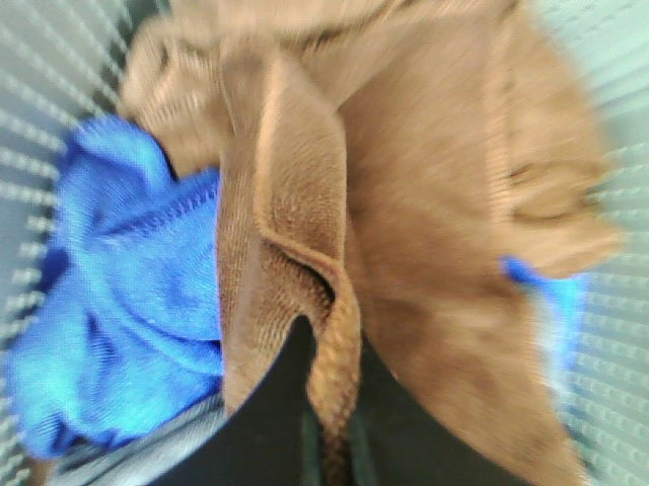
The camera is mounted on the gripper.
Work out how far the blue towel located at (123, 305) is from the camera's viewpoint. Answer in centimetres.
20.2 centimetres
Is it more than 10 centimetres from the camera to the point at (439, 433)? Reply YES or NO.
NO
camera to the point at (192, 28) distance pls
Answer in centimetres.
21.5 centimetres
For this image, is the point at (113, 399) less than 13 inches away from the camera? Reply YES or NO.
YES
